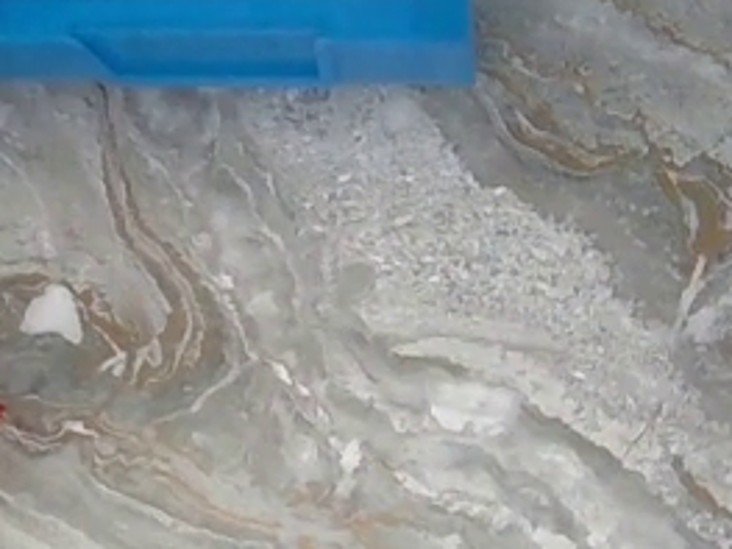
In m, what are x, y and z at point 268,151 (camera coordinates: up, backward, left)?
(0.039, -0.345, 0.031)

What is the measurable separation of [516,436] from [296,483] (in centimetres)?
6.4

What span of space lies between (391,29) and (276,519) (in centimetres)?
14.3

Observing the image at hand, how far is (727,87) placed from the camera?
1.085 ft

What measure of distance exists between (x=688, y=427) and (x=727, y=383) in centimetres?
1.6

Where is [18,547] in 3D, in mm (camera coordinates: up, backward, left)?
(-83, -327, 106)

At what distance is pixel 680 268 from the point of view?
12.63 inches

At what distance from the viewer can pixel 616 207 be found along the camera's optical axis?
0.327m

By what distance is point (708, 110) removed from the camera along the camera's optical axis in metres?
0.330

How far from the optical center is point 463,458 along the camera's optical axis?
317mm

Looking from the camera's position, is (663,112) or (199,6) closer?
(199,6)

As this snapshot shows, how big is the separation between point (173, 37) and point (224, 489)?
0.132 m

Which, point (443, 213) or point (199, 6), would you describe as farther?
point (443, 213)

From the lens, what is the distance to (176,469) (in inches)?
12.83

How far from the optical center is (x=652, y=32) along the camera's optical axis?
337 mm

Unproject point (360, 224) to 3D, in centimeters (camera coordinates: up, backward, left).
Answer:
(1.6, -33.6, 0.2)

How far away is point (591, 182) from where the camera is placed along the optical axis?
33.0 centimetres

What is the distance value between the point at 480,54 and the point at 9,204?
16.1 cm

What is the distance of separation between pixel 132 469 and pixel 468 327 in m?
0.109

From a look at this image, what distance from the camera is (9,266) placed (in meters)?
0.348

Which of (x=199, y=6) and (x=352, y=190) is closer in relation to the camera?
(x=199, y=6)
